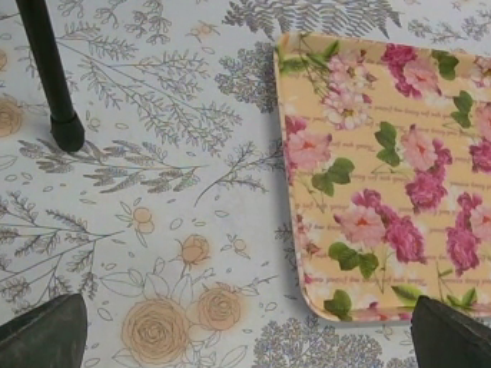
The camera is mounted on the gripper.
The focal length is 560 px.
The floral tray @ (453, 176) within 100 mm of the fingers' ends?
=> No.
